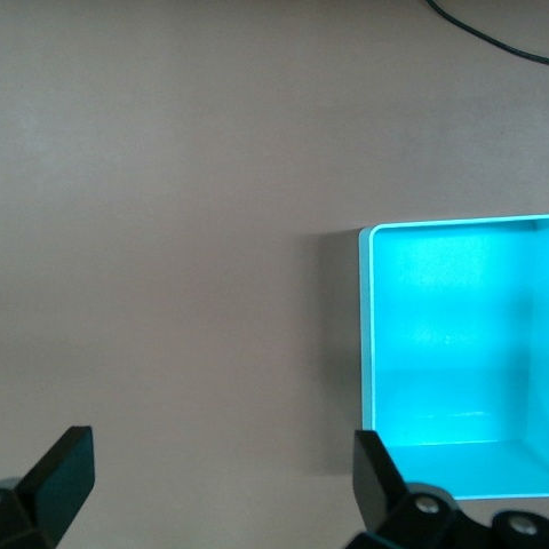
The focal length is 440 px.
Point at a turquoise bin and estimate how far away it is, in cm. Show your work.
Position in the image: (480, 308)
Opposite edges: (481, 218), (487, 498)
Apparent size = √((487 − 481)² + (498 − 218)²) = 280 px
Real size ≈ 32.4 cm
Distance from the camera = focal length × real size / apparent size = 440 × 32.4 / 280 = 50.9 cm
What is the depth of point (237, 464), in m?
0.603
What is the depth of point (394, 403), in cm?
58.3
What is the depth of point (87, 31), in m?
0.514
